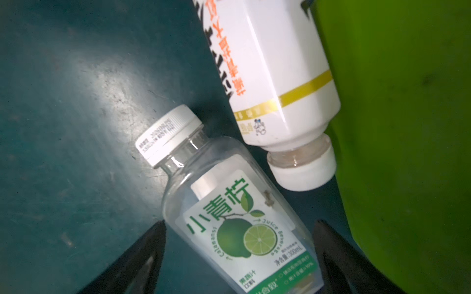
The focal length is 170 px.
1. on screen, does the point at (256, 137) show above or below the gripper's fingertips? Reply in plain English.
The point at (256, 137) appears above the gripper's fingertips in the camera image.
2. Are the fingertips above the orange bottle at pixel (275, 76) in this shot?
No.
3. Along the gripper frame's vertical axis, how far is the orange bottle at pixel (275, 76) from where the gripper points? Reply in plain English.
Nudge it 0.08 m up.
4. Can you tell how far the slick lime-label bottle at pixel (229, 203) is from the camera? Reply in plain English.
Roughly 0.11 m.
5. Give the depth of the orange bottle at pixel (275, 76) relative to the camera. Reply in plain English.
0.07 m from the camera.
